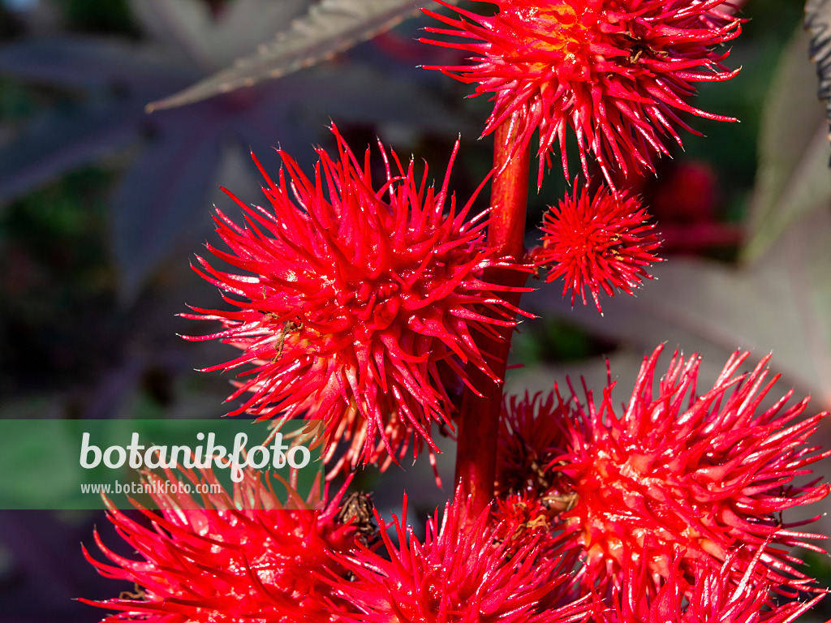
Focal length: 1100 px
Tell me how far into the scene the red spiky seed pod at 355,302 sits, measured from the camera. Answer: 11 centimeters.
Give the depth of the surface at 595,428 relative to the camera. Answer: 13 centimeters.
What depth would a depth sensor at the camera report for the surface at 653,527? Answer: 12 centimeters.
